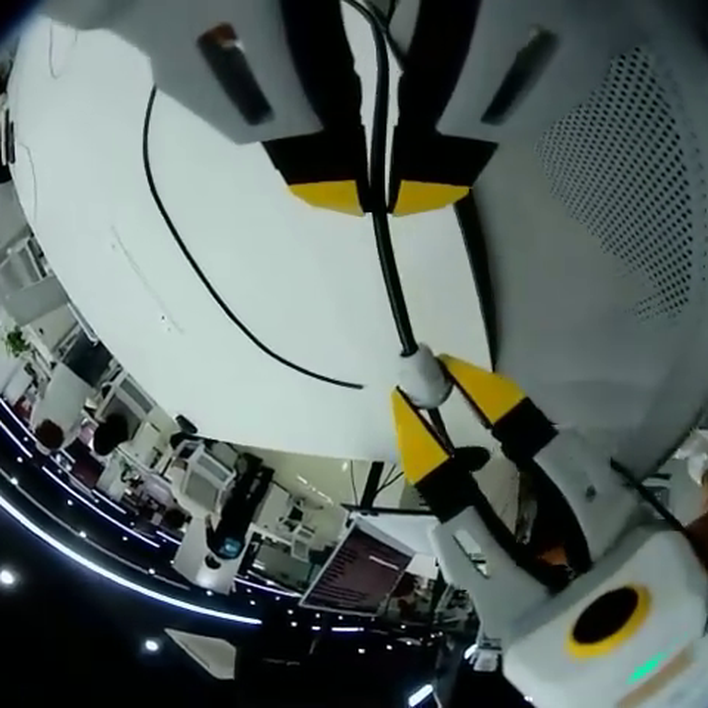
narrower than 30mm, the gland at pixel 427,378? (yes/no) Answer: Yes.
